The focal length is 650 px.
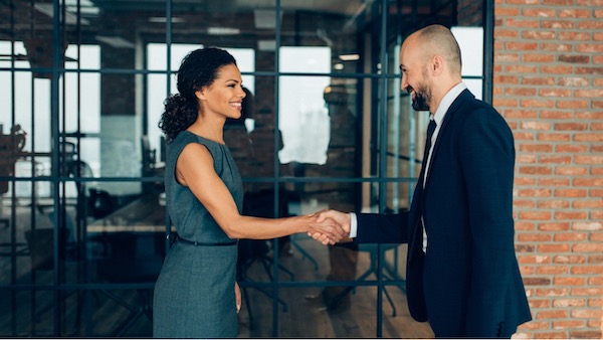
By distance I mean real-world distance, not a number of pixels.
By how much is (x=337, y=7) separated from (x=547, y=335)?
23.8 ft

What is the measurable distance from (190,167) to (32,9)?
26.9 ft

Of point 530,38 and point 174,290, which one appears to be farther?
point 530,38

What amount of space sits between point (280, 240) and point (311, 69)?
3409 millimetres

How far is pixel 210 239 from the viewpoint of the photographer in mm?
2330

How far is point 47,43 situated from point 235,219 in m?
8.00

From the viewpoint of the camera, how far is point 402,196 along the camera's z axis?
9.05m

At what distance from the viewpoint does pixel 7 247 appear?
7754 millimetres

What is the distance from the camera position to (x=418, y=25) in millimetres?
7137

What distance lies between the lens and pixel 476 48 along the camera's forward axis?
158 inches

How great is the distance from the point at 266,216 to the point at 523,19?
8.59 feet

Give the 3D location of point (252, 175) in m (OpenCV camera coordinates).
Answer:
(-0.76, 0.09, 10.18)

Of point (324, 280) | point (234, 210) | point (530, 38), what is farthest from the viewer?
point (324, 280)

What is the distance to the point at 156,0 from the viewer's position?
33.8ft

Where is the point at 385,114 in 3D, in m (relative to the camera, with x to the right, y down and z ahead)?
(0.48, -0.32, 3.73)

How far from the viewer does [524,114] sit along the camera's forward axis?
3637mm

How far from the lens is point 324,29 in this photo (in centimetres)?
1052

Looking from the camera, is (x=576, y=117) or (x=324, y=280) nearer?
(x=576, y=117)

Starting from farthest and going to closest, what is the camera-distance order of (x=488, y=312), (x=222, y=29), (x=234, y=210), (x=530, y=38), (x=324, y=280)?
1. (x=222, y=29)
2. (x=324, y=280)
3. (x=530, y=38)
4. (x=234, y=210)
5. (x=488, y=312)

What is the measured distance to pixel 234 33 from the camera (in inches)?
408

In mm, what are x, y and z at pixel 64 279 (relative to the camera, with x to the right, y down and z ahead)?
(-2502, 1153, 6883)

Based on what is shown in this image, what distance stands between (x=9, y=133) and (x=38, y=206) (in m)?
1.30

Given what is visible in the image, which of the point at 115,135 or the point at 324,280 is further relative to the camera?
the point at 115,135
